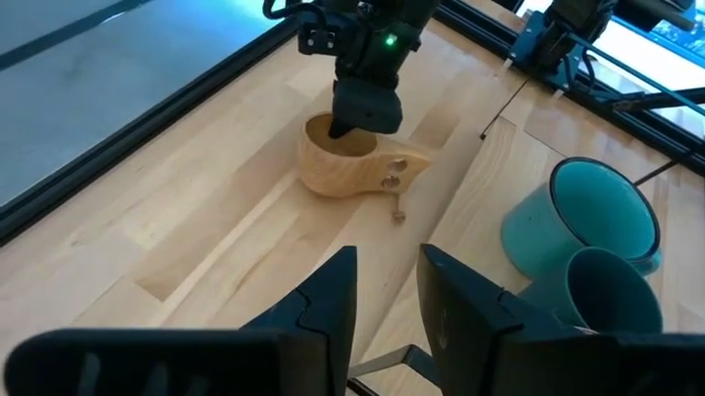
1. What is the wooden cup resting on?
a light wood tabletop
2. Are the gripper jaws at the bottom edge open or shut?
open
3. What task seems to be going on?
A robot arm seems to be grasping or placing a wooden cup on the table.
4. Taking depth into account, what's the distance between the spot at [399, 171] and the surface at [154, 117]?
29.1 centimeters.
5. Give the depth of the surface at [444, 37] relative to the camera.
66.1 centimeters.
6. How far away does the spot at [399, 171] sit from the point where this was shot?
42.2 centimeters.
